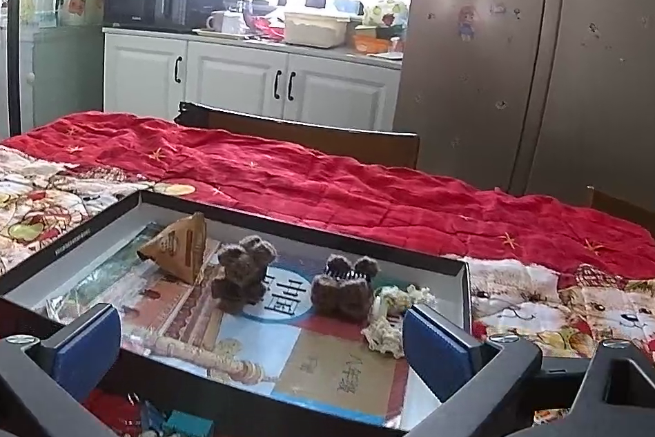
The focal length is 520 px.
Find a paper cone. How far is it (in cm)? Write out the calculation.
Location: (181, 252)
Edges: (164, 228), (200, 271)
Size in the image = sqrt((200 - 164)**2 + (271 - 228)**2) = 56 px
Real size ~ 4.6 cm
Depth = focal length * real size / size in the image = 520 * 4.6 / 56 = 42.7 cm
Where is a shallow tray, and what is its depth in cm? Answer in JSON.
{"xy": [60, 252], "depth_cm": 39.8}
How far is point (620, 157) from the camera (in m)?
1.270
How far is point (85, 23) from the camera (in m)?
2.275
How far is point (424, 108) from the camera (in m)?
1.475
